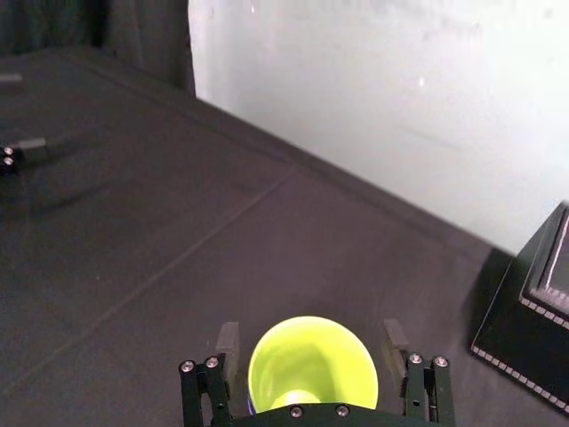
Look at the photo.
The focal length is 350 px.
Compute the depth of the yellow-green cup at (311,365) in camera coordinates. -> 22.7 cm
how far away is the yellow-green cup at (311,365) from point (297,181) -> 26.3 cm
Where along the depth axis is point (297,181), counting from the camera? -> 44.8 cm
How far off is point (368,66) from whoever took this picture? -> 65.5 cm
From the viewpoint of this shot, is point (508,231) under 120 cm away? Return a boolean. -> true
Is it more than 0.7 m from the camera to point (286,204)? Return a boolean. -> false
